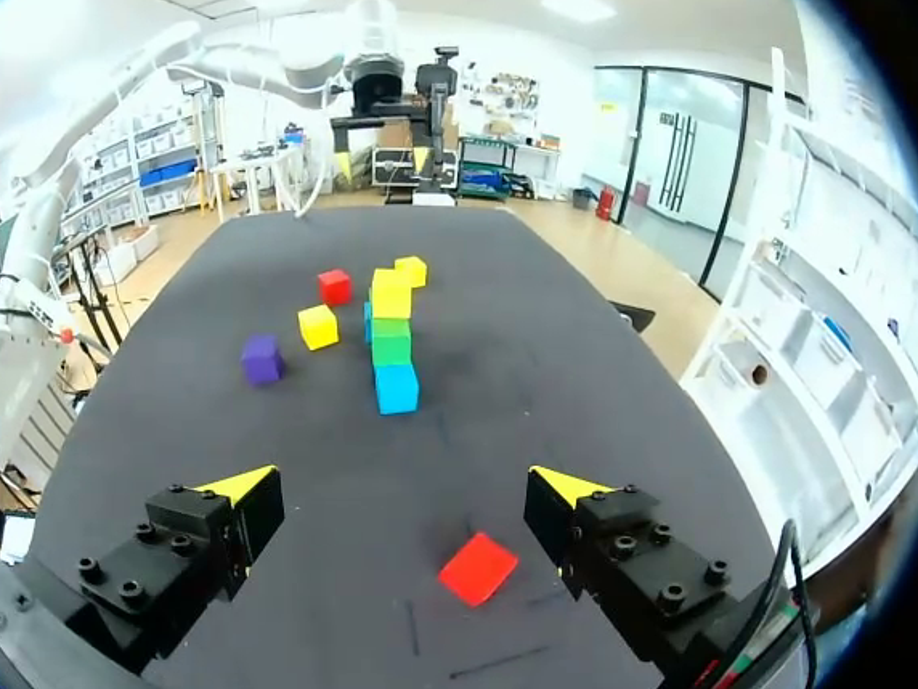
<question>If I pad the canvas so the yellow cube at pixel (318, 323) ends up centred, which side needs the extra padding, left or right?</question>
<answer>left</answer>
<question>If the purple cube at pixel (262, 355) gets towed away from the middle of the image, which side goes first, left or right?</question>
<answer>left</answer>
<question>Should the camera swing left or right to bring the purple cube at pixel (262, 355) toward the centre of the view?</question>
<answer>left</answer>
